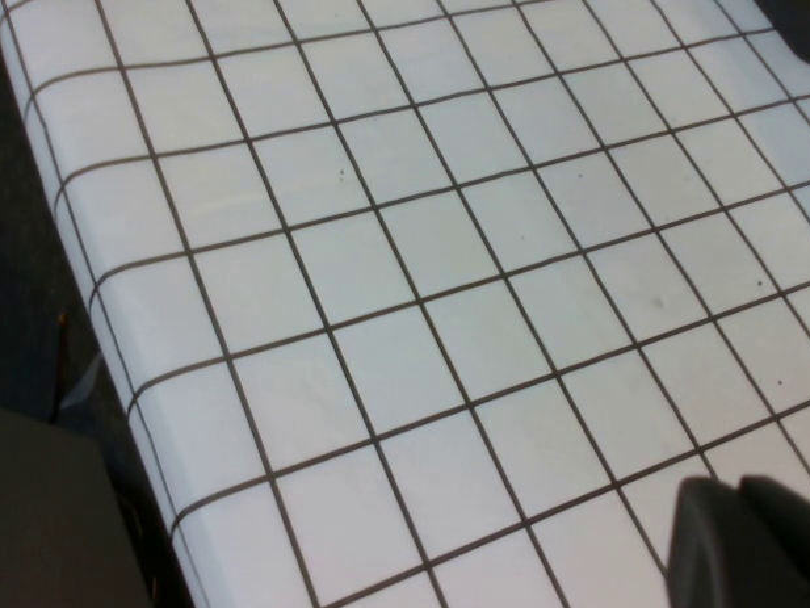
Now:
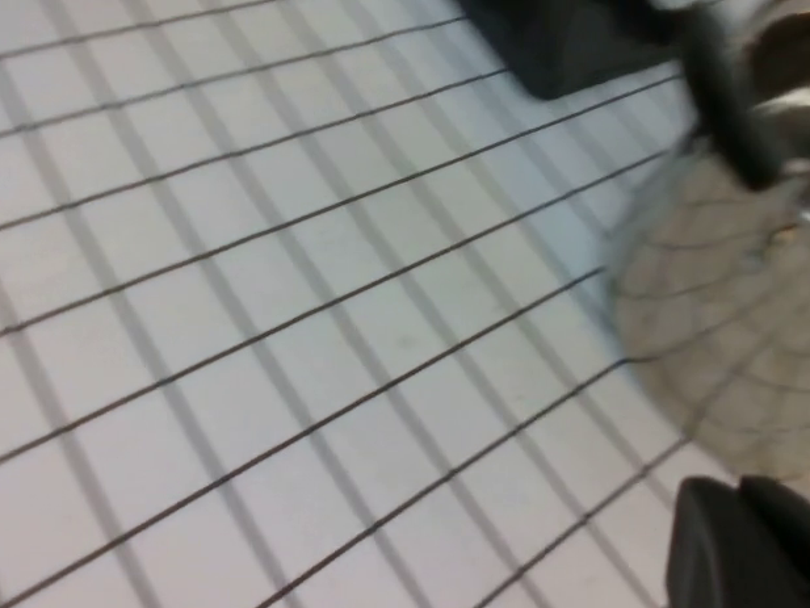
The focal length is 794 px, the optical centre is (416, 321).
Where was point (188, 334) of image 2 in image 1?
[440, 260]
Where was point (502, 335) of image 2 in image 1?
[762, 313]
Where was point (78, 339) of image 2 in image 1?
[340, 249]
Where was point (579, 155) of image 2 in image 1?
out of view
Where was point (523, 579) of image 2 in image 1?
hidden
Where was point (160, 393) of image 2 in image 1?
[409, 314]
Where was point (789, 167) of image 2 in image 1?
out of view
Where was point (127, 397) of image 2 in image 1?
[379, 312]
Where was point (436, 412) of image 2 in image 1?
[680, 383]
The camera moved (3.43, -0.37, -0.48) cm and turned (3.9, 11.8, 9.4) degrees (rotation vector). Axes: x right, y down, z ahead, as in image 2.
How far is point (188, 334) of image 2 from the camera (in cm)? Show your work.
Match in image 1: (440, 260)
Lens distortion: small
Corrected for the turn = (440, 260) rotated by (-3.9, -11.8, -9.4) degrees = (270, 324)
Shift in x = 270 - 188 = 82 px
Pixels from centre = 270 - 416 = -146 px
Depth = (focal length * move right - pixels from centre * move ahead) / shift = (794 * 3.43 - (-146) * (-0.48)) / 82 = (2723.42 - 70.08) / 82 = 2653.34 / 82 = 32.4 cm
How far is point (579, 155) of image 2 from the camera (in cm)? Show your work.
Match in image 1: out of view, so can't triangulate
Depth by eye: about 45.3 cm
